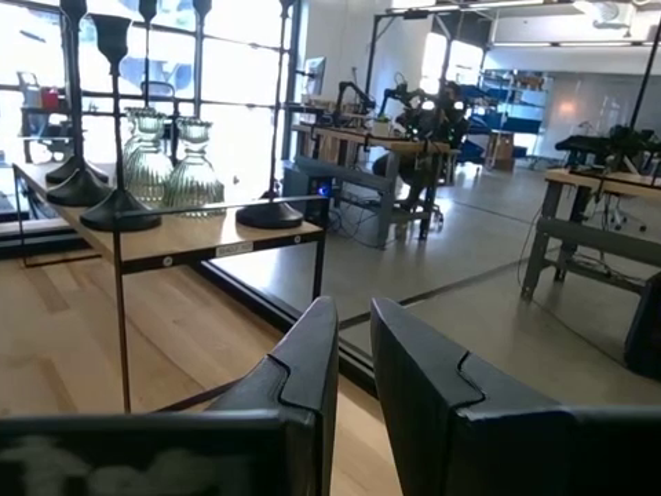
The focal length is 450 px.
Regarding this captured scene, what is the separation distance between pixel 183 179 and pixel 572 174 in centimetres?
266.8

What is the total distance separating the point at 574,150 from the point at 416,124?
132.6 cm

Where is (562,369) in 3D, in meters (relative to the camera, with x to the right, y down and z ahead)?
(1.115, 0.586, 2.171)

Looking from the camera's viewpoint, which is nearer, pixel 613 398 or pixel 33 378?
pixel 33 378

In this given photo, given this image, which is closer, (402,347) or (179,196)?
(402,347)

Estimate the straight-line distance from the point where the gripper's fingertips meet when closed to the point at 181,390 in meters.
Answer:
0.35

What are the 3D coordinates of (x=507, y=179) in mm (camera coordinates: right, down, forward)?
(2045, -790, 5219)

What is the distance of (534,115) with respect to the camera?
491.6 cm

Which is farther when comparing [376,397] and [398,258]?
[398,258]

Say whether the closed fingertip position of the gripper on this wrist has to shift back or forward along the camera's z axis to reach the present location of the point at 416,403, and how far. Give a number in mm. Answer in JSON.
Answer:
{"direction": "back", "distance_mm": 33}

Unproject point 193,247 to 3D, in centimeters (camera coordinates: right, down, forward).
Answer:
(-11.0, -0.1, 35.6)

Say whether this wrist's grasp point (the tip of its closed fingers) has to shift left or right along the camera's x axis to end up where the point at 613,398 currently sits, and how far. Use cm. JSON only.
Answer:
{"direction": "right", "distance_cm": 123.2}

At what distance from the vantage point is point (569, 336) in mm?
2506

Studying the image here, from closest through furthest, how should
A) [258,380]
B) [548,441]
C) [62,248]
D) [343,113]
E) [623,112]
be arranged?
[548,441], [258,380], [62,248], [343,113], [623,112]

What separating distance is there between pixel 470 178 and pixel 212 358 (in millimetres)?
5209

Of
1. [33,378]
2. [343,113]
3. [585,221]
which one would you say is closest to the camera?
[33,378]

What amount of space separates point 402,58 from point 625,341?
3.26 meters

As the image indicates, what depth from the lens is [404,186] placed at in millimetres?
3961

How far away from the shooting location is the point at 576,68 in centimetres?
470.3

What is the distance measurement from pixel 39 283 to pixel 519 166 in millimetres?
5357

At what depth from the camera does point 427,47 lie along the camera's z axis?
4555mm

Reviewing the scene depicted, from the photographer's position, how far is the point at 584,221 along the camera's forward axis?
3.12 metres

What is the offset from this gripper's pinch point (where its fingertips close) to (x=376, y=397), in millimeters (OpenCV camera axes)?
(36, 126, 325)

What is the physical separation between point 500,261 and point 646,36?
294.6 cm

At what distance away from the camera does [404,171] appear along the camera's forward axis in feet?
12.14

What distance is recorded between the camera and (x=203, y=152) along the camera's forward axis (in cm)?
45.0

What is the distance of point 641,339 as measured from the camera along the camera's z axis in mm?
2176
